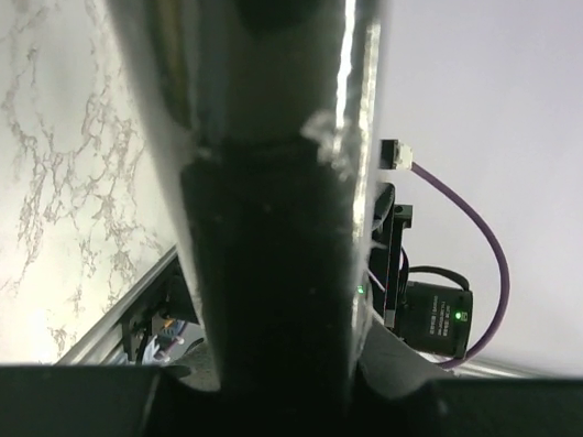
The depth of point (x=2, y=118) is 271 mm.
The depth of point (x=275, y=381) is 64 mm.
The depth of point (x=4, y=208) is 287 mm.
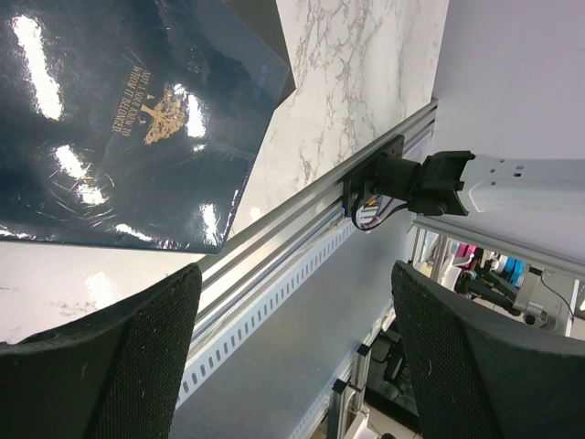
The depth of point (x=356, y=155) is 514 mm.
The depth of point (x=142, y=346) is 92 mm.
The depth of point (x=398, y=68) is 532 mm.
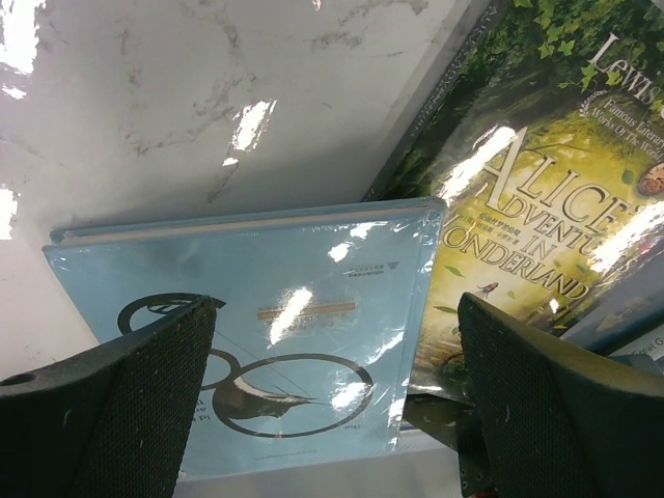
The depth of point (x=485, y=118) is 149 mm.
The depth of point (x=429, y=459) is 554 mm.
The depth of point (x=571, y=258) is 201 mm.
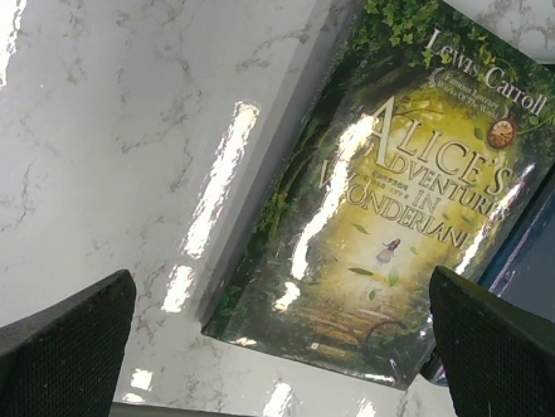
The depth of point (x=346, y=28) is 257 mm.
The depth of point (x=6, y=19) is 207 mm.
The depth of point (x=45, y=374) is 97 mm.
